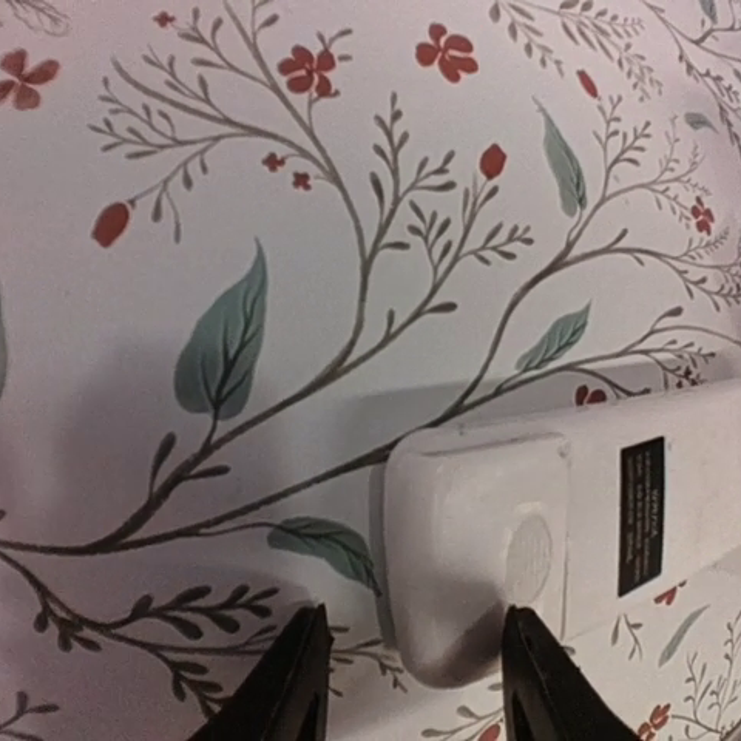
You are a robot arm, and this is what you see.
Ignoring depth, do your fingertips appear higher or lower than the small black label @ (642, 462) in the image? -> In the image, the fingertips appear lower than the small black label @ (642, 462).
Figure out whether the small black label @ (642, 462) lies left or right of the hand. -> Confirmed: right.
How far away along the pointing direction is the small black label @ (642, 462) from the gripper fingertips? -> 3.0 centimeters.
